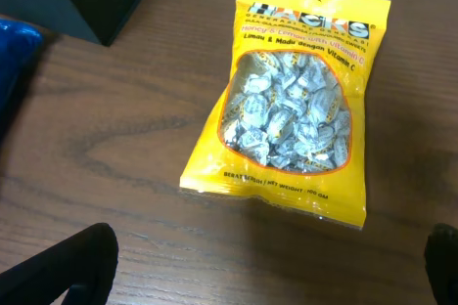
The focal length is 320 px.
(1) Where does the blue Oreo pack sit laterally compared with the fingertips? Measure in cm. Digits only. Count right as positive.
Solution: -17.6
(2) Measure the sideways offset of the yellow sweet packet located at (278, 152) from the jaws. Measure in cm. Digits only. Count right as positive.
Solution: 0.4
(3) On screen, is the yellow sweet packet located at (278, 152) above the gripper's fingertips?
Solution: yes
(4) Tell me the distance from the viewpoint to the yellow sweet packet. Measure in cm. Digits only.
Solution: 18.6
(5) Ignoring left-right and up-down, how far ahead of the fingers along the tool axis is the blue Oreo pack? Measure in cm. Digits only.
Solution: 13.7
